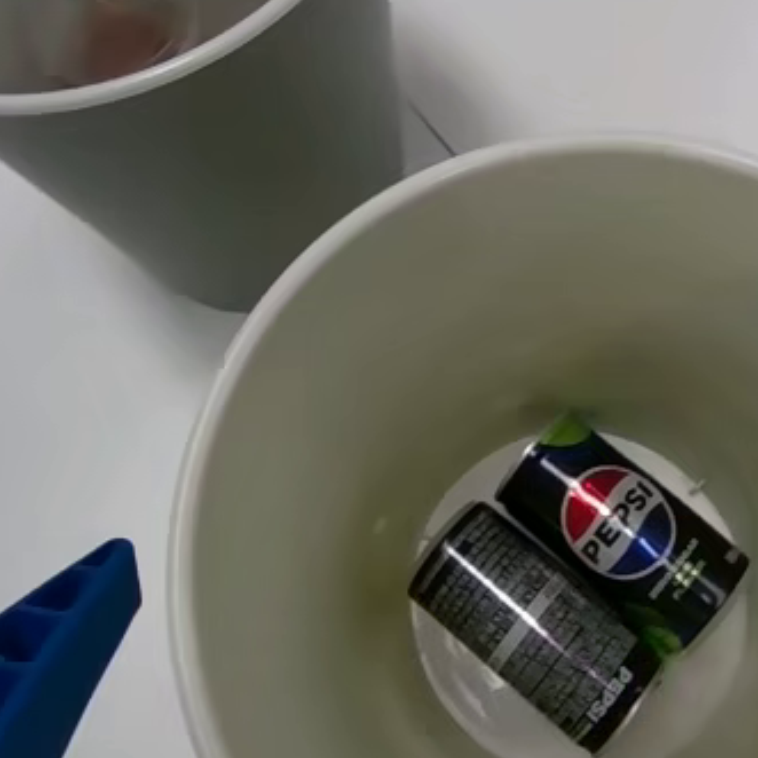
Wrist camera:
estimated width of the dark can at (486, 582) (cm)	5.0
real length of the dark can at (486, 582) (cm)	10.1
